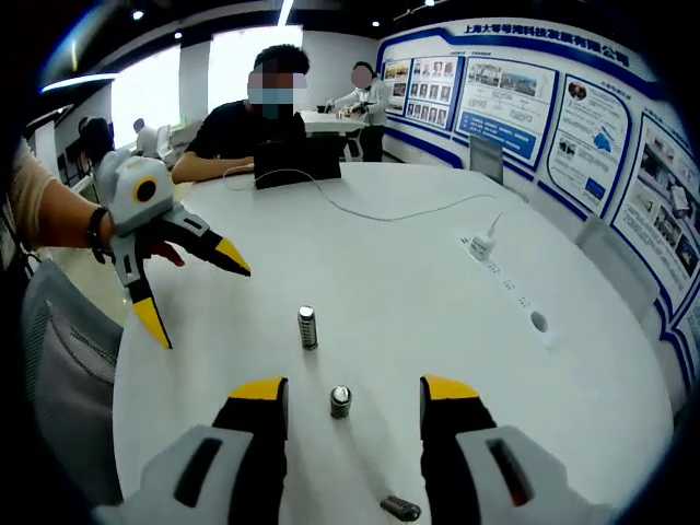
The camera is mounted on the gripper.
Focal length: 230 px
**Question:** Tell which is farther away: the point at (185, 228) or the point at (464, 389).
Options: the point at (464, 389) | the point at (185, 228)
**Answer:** the point at (185, 228)

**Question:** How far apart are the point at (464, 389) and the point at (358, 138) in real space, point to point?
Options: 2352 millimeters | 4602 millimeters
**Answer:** 2352 millimeters

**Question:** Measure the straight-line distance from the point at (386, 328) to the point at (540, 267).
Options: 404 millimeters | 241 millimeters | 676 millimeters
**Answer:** 404 millimeters

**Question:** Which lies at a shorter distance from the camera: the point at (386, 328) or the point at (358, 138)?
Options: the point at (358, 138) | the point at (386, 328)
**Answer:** the point at (386, 328)

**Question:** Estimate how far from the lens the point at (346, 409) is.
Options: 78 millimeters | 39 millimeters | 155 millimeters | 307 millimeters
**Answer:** 155 millimeters

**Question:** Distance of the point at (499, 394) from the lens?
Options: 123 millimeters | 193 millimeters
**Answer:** 193 millimeters

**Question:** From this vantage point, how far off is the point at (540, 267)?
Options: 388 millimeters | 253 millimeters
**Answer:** 388 millimeters

